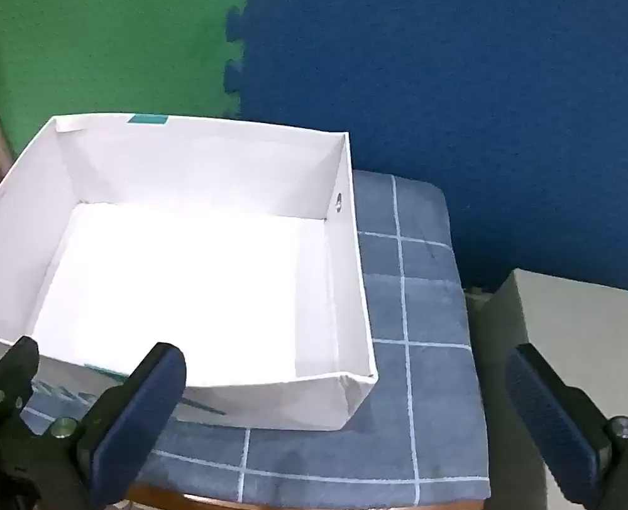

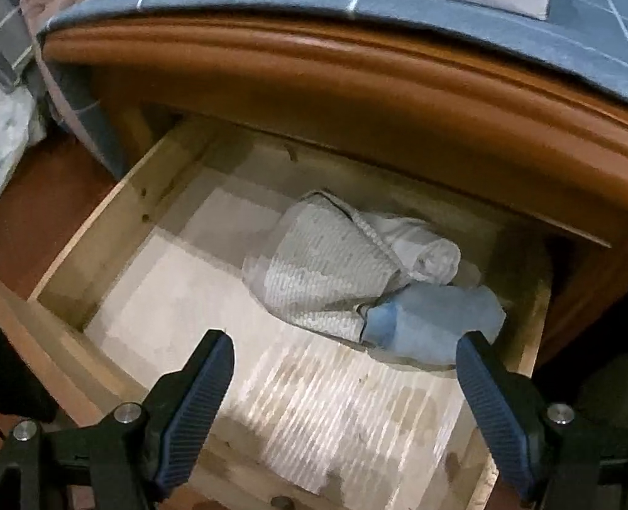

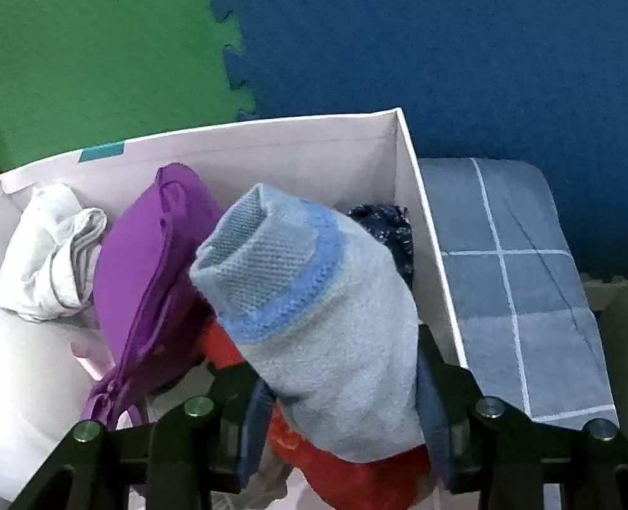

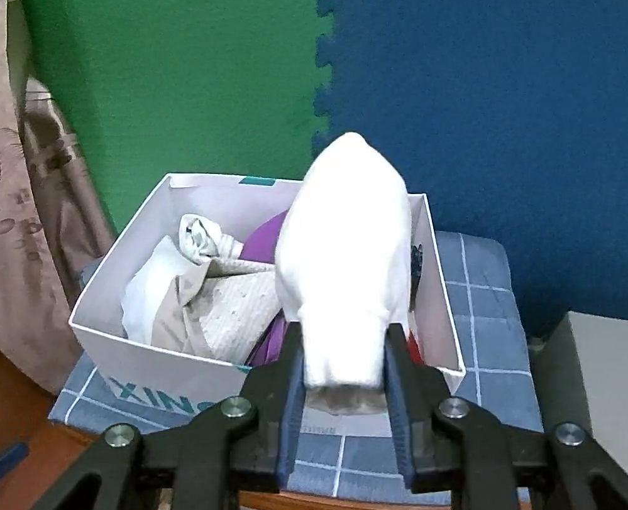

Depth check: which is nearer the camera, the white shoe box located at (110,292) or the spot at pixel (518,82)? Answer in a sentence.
The nearer one is the white shoe box located at (110,292).

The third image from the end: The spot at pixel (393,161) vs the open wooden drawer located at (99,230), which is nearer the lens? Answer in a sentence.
I'd say the spot at pixel (393,161).

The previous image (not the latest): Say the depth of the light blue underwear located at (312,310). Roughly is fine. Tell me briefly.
Around 83 mm.

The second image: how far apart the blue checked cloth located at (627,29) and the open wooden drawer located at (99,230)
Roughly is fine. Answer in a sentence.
It comes to 427 mm.

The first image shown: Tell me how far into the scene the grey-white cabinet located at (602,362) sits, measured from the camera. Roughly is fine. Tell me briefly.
Looks like 375 mm.

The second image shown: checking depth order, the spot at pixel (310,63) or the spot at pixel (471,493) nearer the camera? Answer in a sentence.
It looks like the spot at pixel (310,63) is nearer.

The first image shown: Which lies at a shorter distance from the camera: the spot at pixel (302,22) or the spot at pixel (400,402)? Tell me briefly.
Looks like the spot at pixel (400,402).

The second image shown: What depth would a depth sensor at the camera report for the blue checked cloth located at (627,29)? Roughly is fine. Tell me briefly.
Looks like 141 mm.

